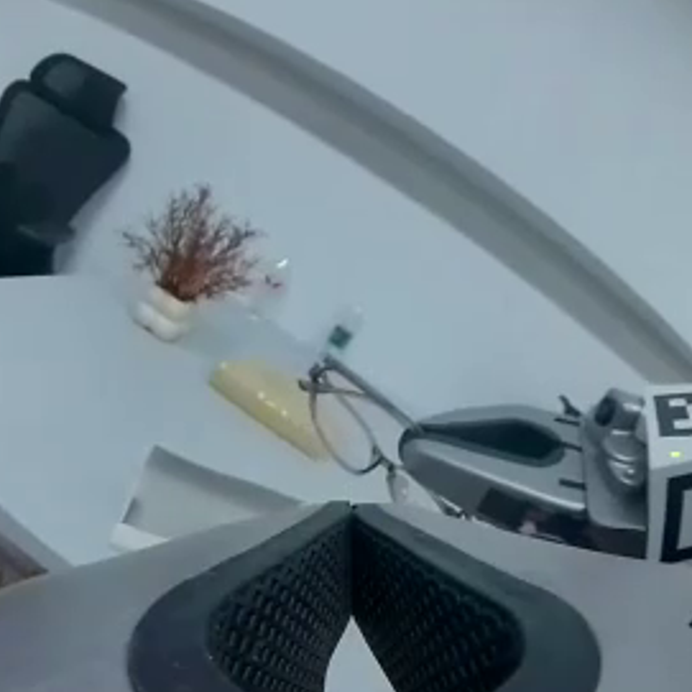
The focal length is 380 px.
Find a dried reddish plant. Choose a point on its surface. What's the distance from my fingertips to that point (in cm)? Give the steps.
Where the fingertips would meet: pixel (366, 494), depth: about 11.0 cm
Dried reddish plant: pixel (192, 254), depth: about 60.8 cm
Forward = object depth - fingertip depth = 60.8 - 11.0 = 49.8 cm
Right of the fingertips: about -25.0 cm
Down from the fingertips: about -15.8 cm
Total distance = sqrt(forward^2 + right^2 + down^2) = sqrt(49.8^2 + (-25.0)^2 + (-15.8)^2) = 57.9 cm
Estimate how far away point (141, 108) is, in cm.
111.7
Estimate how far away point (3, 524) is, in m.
0.22
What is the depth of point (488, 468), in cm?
18.7
